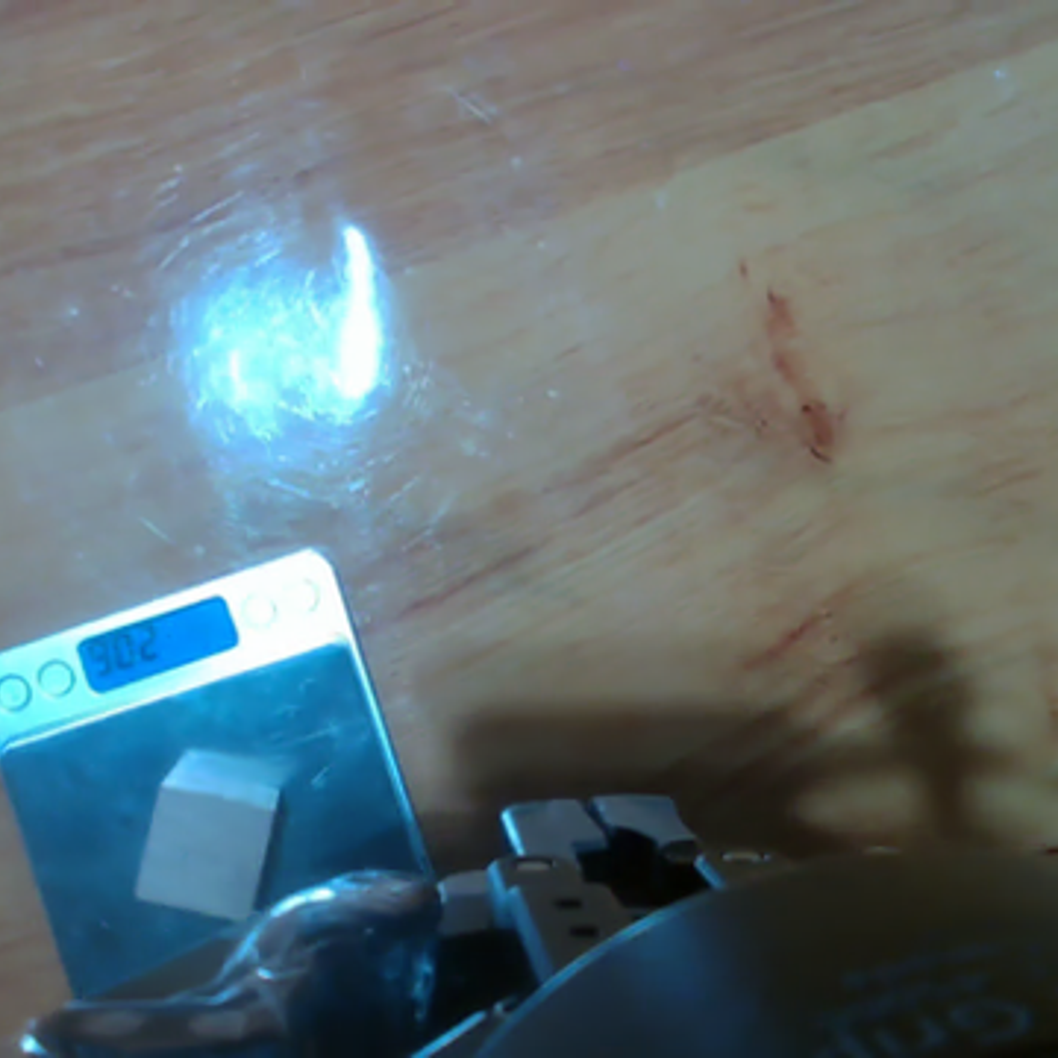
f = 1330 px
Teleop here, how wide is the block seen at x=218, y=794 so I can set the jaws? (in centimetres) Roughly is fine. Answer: 3 centimetres.
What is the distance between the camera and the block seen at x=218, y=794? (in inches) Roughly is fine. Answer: 14 inches.
